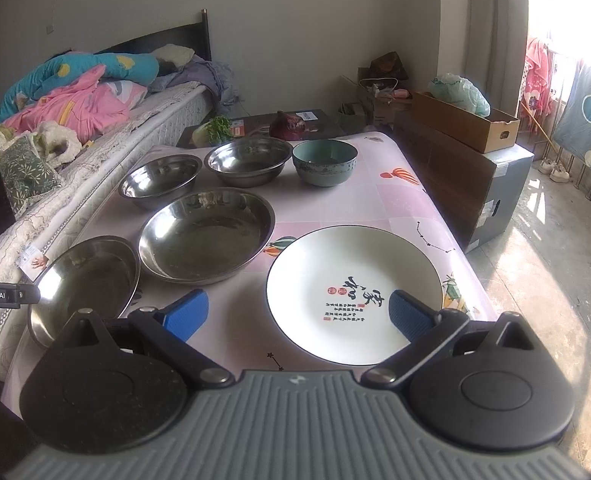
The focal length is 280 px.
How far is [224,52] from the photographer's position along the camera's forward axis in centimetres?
155.0

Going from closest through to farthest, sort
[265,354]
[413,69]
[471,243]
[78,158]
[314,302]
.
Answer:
[265,354] < [314,302] < [78,158] < [471,243] < [413,69]

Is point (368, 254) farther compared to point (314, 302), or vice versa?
point (368, 254)

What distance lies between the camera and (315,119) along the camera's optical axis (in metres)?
0.94

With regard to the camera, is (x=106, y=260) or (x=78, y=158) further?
(x=78, y=158)

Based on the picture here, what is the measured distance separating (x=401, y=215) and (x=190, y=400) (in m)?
0.42

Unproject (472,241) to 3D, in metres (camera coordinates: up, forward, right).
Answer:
(-0.014, 0.961, 0.696)

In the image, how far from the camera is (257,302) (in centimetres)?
32.2

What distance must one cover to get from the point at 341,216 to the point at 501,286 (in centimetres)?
85.0

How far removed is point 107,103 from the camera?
807mm

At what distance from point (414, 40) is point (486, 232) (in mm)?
1152

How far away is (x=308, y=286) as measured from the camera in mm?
328

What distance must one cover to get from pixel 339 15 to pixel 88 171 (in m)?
1.70

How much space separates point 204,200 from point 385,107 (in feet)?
4.66

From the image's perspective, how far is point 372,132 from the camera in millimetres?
735

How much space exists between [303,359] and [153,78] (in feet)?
4.72

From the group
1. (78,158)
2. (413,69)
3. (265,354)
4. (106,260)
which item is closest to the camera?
(265,354)

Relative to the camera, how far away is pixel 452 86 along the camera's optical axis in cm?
83.2

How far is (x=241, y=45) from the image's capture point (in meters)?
1.53

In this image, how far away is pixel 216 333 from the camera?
0.29 metres

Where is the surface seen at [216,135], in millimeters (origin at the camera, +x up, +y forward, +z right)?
(282, 716, -217)

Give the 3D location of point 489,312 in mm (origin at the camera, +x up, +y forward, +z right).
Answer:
(-90, 277, 234)
